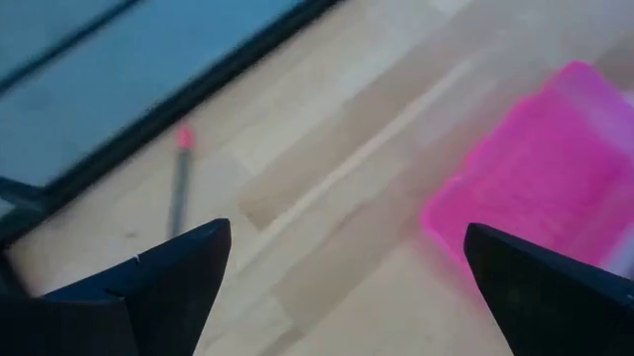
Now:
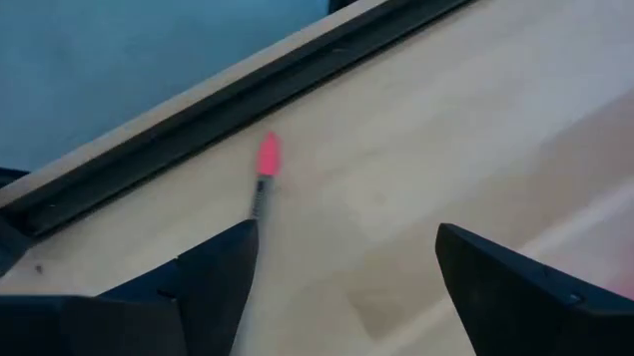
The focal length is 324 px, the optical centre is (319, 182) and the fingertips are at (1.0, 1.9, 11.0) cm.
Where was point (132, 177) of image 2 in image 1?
[102, 166]
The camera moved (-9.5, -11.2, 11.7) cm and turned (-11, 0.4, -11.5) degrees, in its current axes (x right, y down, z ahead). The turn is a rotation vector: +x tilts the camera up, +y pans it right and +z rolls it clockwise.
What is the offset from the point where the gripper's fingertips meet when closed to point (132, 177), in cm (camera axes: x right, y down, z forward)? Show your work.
Same point in image 1: (102, 166)
Lens distortion: small
Without the rotation = (102, 166) rotated by (11, -0.4, 11.5) degrees = (104, 56)
Disparity in y = 56 - 177 = -121 px
Pixels from centre = 56 - 182 = -126 px
Depth = (focal length · move down - pixels from centre · move ahead) / disparity = (324 · (-11.2) - (-126) · 11.7) / (-121) = (-3628.8 - (-1474.2)) / (-121) = -2154.6 / (-121) = 17.8 cm
Right of the camera = (x - centre x) · depth / focal length = (132 - 319) · 17.8 / 324 = -10.3 cm
Down from the camera = (y - centre y) · depth / focal length = (177 - 182) · 17.8 / 324 = -0.3 cm
Offset = (right, down, depth) - fingertips = (-10.3, -0.3, 17.8) - (1.0, 1.9, 11.0) = (-11.3, -2.2, 6.8) cm
Between the fingers? no
